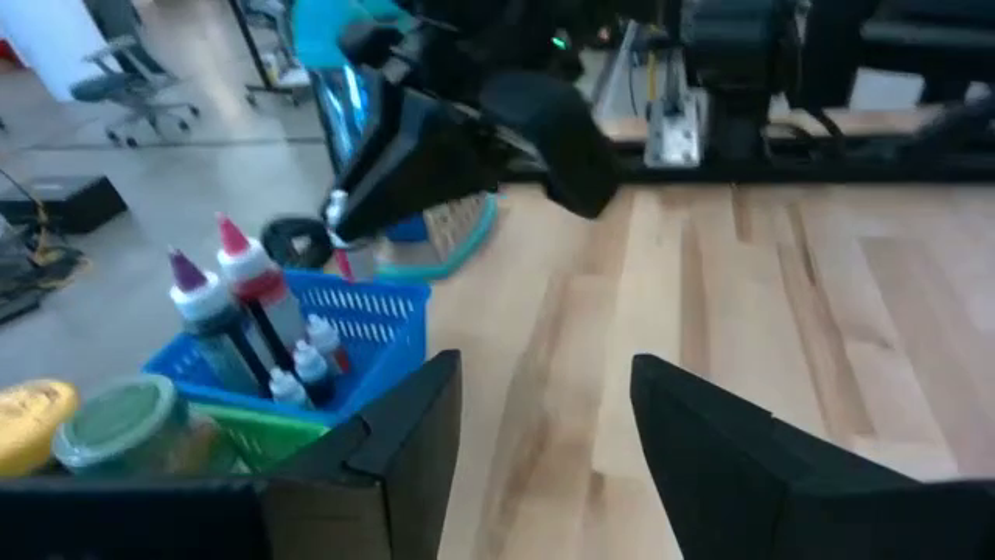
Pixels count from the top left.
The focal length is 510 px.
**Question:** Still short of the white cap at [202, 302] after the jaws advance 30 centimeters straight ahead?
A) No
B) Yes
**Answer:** A) No

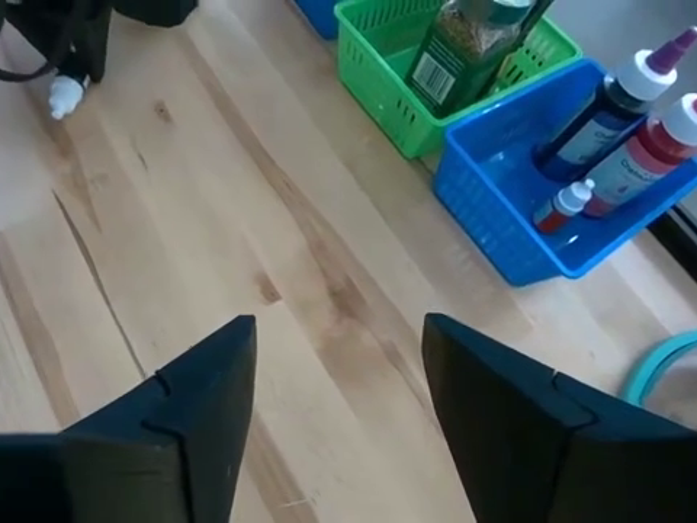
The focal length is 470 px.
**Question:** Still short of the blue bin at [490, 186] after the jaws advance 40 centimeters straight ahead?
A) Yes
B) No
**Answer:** B) No

